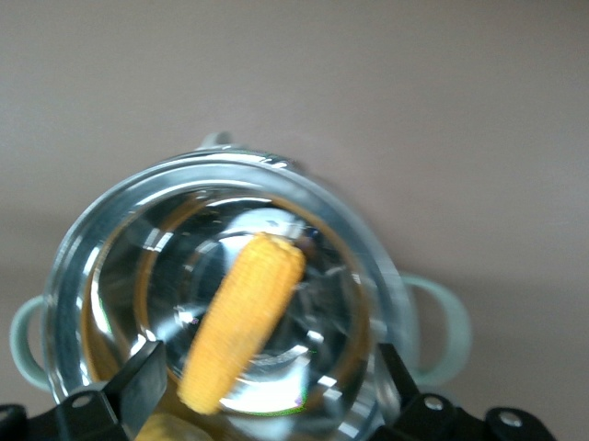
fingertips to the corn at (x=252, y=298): 8.9 centimeters
